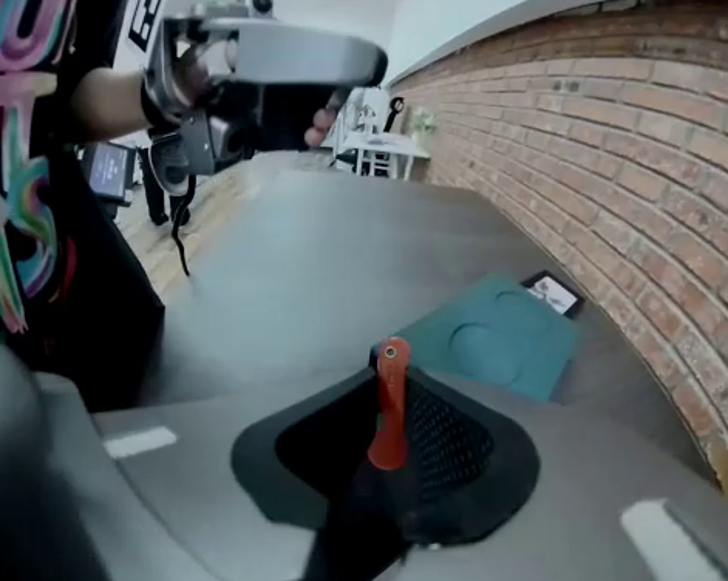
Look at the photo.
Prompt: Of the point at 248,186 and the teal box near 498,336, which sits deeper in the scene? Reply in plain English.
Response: My answer is the point at 248,186.

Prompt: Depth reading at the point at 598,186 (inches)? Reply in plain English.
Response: Its depth is about 12.9 in.

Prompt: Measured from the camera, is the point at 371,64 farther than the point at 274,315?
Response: Nope

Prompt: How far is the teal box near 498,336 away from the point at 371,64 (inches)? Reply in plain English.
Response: It's about 10.4 in.

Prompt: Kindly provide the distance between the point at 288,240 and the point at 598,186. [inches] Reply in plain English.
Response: 27.4 in

